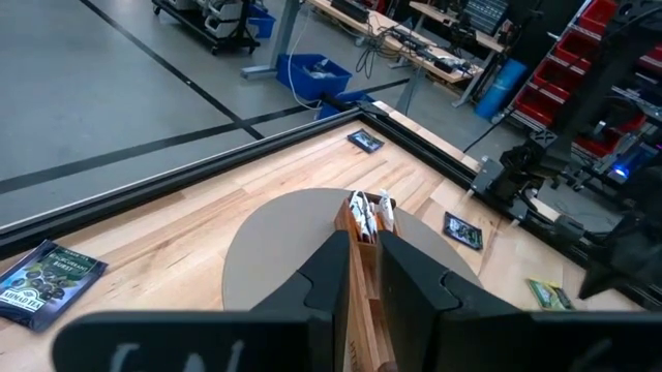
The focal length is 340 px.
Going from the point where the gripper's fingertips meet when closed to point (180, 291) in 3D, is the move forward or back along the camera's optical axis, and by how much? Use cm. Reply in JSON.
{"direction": "forward", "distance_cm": 23.3}

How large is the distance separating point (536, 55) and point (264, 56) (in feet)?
9.460

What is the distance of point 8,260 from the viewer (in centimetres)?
30.6

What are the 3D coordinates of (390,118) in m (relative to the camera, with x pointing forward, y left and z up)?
(0.841, -0.142, 0.178)

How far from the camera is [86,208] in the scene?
0.364 meters

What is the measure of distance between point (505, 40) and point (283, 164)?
3.815 meters

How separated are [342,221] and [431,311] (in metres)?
0.404

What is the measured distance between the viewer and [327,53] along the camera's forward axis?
347.2cm

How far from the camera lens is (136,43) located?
251.7 centimetres

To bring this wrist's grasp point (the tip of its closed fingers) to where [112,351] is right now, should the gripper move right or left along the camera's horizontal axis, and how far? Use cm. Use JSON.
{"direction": "left", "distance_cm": 3.3}

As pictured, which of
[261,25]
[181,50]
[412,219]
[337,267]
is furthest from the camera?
[261,25]

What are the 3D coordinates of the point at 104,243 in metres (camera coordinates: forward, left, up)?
(0.354, 0.244, -0.058)

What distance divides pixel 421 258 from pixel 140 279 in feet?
1.133

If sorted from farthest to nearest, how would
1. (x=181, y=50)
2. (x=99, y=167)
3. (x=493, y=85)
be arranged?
(x=493, y=85) → (x=181, y=50) → (x=99, y=167)

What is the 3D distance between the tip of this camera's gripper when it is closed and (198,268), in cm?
31.4

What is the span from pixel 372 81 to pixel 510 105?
1598 mm

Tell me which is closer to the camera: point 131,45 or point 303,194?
point 303,194

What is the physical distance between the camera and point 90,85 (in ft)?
6.403

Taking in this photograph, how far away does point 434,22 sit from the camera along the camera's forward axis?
11.488 feet

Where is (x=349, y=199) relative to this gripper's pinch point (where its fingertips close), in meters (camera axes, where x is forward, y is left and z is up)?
(0.351, -0.011, 0.004)

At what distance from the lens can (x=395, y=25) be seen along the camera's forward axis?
223.3 centimetres

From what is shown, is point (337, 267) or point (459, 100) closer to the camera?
point (337, 267)

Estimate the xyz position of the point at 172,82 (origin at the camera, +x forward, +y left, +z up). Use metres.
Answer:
(2.280, 1.107, 0.733)

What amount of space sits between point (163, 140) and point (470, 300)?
200.4cm

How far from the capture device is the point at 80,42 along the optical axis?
225.8cm

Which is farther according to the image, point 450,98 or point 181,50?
point 450,98

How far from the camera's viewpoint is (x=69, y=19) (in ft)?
8.058
